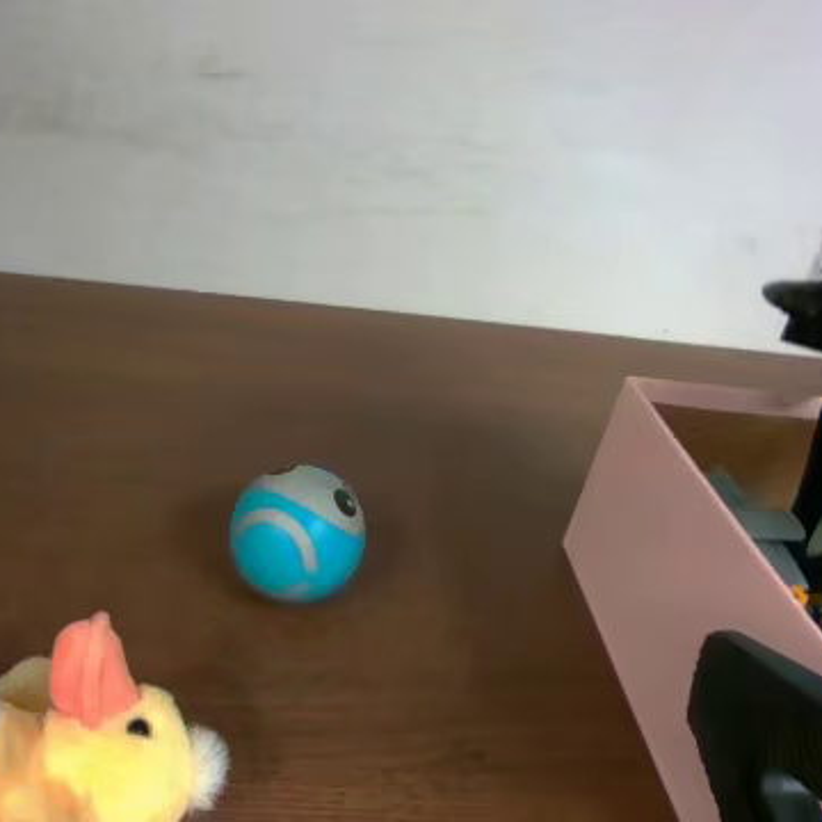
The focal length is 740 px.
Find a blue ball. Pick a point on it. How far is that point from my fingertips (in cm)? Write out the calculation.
Where the fingertips would meet: at (341, 675), depth: about 9.5 cm
Blue ball: at (295, 535), depth: about 29.7 cm
Ahead = object depth - fingertip depth = 29.7 - 9.5 = 20.2 cm
Right of the fingertips: about -2.0 cm
Down from the fingertips: about 1.5 cm
Total distance = sqrt(ahead^2 + right^2 + down^2) = sqrt(20.2^2 + (-2.0)^2 + 1.5^2) = 20.4 cm
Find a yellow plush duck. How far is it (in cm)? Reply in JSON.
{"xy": [99, 756], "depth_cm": 20.7}
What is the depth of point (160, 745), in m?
0.216
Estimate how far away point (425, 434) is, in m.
0.469
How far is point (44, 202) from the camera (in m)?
0.568
